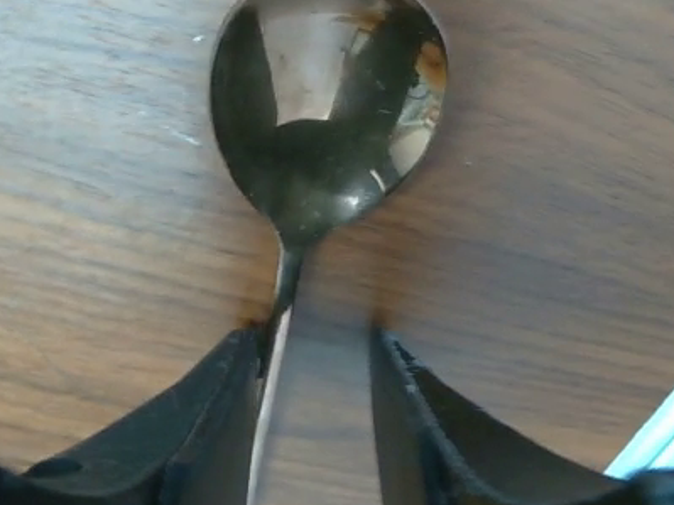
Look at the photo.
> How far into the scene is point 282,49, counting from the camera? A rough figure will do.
I'd say 11 cm.
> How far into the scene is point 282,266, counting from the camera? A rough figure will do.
I'd say 14 cm.
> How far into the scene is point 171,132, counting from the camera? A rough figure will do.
I'd say 13 cm.
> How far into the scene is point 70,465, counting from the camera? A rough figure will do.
I'd say 7 cm.
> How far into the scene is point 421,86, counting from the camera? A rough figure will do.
I'd say 12 cm.
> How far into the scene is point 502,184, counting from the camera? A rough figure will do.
I'd say 13 cm.
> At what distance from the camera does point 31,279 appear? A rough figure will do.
Roughly 14 cm.
